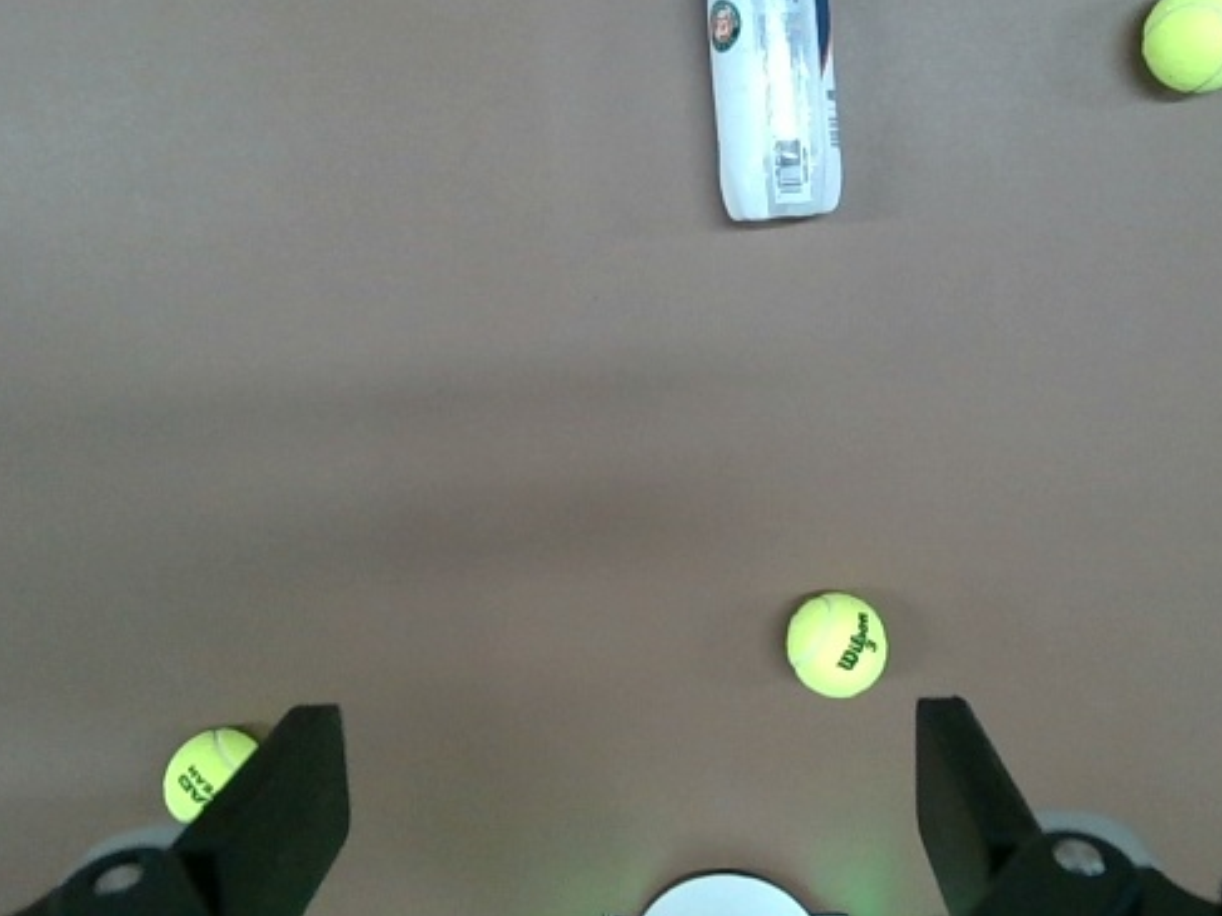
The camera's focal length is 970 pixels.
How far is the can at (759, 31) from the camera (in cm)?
57.4
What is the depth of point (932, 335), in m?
0.66
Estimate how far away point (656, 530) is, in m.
0.70
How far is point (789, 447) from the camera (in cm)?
68.0
